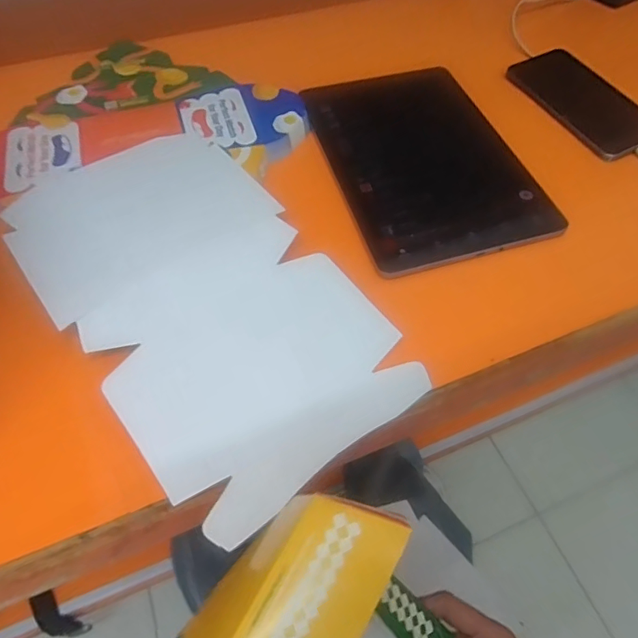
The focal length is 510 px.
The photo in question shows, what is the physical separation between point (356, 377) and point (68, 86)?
16.04 inches

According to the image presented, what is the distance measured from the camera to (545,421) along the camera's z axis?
1.074 meters

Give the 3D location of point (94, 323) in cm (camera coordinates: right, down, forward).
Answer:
(-14.9, 0.3, 35.7)

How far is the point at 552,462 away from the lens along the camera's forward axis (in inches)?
42.27

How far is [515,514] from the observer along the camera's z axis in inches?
41.31

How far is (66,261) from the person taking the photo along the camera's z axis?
383mm

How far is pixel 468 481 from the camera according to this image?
3.550 ft

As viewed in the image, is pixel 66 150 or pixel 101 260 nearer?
pixel 101 260

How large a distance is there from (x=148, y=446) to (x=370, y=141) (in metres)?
0.322

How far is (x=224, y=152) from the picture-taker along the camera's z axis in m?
0.445

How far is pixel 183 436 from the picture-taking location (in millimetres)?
325

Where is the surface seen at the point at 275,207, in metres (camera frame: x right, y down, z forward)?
(-0.033, -0.089, 0.411)

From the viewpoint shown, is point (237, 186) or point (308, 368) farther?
point (237, 186)

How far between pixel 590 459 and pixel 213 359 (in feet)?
3.247

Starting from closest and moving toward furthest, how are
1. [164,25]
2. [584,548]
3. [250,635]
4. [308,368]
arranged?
[250,635] < [308,368] < [164,25] < [584,548]

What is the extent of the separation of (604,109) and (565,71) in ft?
0.214

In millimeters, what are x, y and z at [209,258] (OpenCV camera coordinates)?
(-80, -45, 390)

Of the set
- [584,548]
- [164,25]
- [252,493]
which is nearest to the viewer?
[252,493]

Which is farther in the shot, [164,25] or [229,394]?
[164,25]

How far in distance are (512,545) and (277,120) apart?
949 mm

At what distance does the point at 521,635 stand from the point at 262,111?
3.327 ft

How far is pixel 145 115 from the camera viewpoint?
0.484m

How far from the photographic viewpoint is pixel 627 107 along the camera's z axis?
472 millimetres
